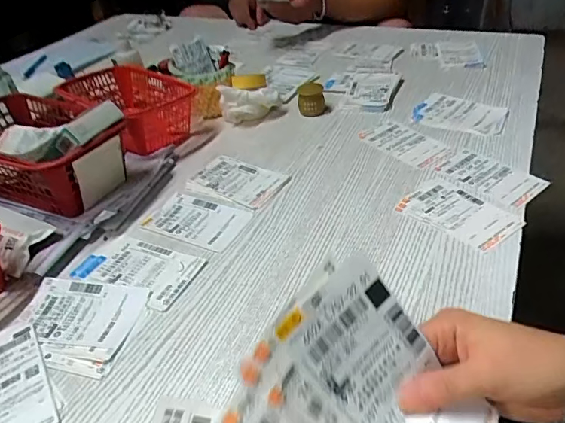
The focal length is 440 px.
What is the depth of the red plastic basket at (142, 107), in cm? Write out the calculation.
Endpoints: (56, 87), (191, 128)
Physical span ≈ 23.7 cm
Apparent span = √((191 - 56)² + (128 - 87)²) = 141 px
Depth = focal length × physical span / apparent span = 440 × 23.7 / 141 = 74.0 cm
